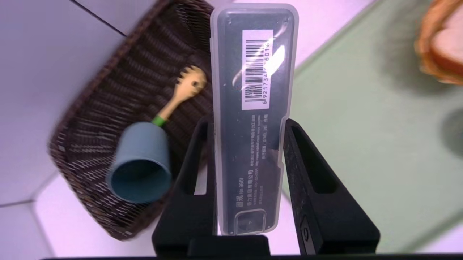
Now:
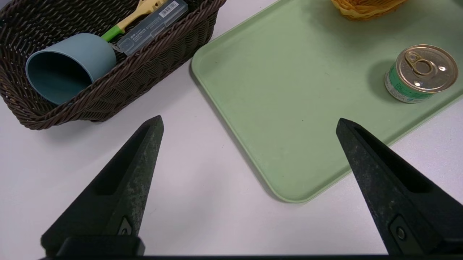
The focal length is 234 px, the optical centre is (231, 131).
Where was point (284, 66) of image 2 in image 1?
[340, 125]
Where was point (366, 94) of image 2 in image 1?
[441, 153]
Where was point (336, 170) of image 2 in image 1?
[409, 241]
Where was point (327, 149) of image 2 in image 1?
[398, 218]
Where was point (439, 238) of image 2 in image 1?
on the gripper
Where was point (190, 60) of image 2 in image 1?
hidden
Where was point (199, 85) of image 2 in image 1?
hidden
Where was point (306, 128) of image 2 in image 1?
[372, 195]
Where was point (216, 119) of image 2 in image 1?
hidden
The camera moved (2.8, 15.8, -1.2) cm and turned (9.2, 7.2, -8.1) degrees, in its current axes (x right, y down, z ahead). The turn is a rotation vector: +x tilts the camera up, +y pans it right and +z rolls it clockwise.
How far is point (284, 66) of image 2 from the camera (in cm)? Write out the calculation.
Match in image 1: (340, 125)
Lens distortion: small
Without the rotation = (340, 125) rotated by (-9.2, -7.2, 8.1) degrees = (304, 175)
Disparity in y = 175 - 66 = 109 px
Pixels from centre = 175 - 131 = 44 px
Depth = (focal length · move down - pixels from centre · move ahead) / disparity = (234 · 15.8 - 44 · (-1.2)) / 109 = (3697.2 - (-52.8)) / 109 = 3750 / 109 = 34.4 cm
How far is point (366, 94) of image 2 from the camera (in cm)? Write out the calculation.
Match in image 1: (441, 153)
Lens distortion: small
Without the rotation = (441, 153) rotated by (-9.2, -7.2, 8.1) degrees = (392, 214)
Disparity in y = 214 - 94 = 120 px
Pixels from centre = 214 - 131 = 83 px
Depth = (focal length · move down - pixels from centre · move ahead) / disparity = (234 · 15.8 - 83 · (-1.2)) / 120 = (3697.2 - (-99.6)) / 120 = 3796.8 / 120 = 31.6 cm
